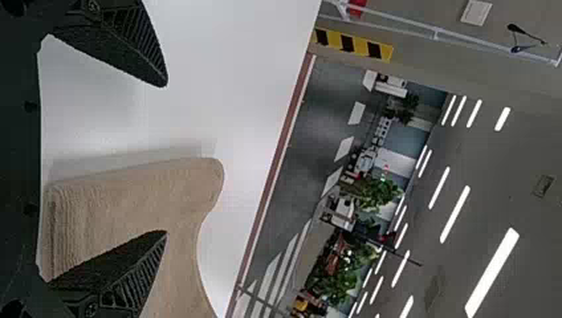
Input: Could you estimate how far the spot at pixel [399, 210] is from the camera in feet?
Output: 38.6
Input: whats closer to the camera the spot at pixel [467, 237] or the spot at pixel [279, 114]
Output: spot at pixel [279, 114]
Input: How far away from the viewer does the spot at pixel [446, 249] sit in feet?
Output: 17.7
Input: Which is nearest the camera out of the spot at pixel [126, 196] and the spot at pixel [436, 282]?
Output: spot at pixel [126, 196]
